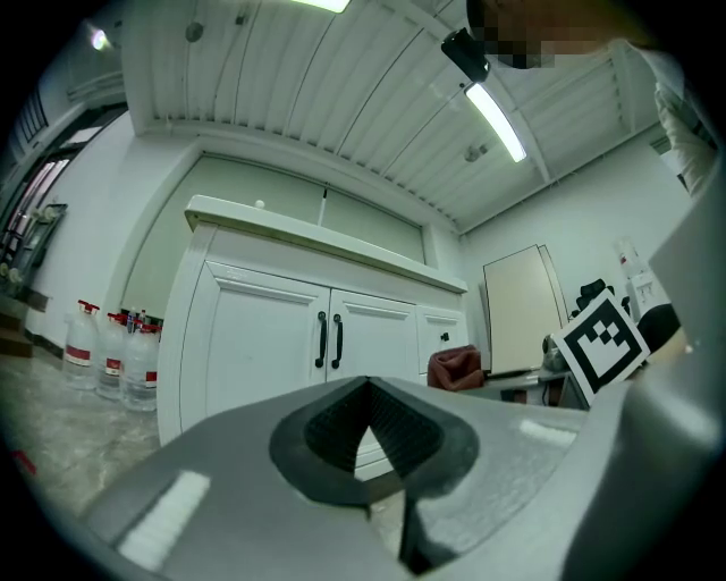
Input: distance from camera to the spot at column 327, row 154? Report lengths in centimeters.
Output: 188
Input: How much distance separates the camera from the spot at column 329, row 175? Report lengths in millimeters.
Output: 2008
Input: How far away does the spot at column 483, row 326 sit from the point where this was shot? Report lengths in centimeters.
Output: 228
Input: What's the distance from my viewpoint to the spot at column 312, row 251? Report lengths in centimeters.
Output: 42
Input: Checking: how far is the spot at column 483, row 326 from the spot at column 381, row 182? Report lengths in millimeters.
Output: 2656
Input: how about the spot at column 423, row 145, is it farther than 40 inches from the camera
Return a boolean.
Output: True
